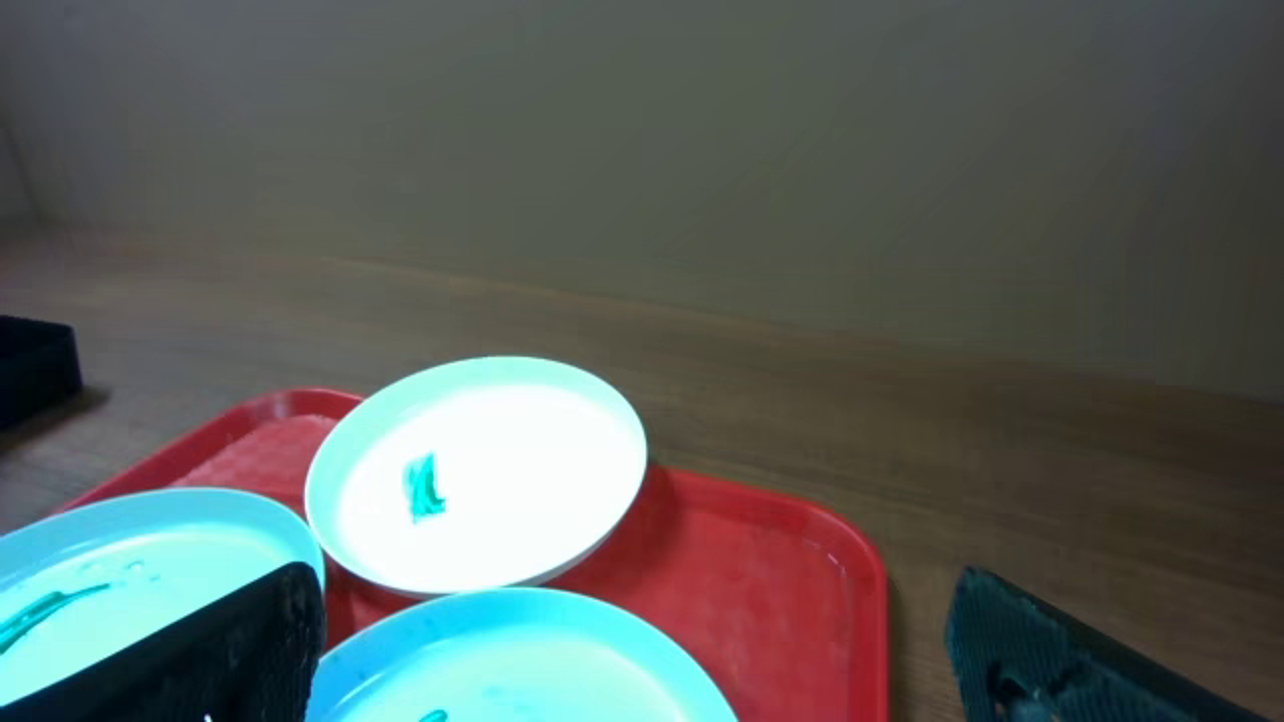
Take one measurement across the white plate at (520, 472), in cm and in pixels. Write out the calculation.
Real span ≈ 18.2 cm
Edges: (306, 495), (646, 453)
Apparent span = √((646 - 306)² + (495 - 453)²) = 343 px
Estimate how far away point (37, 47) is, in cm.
72.5
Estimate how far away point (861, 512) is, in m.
0.382
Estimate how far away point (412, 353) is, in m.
0.539
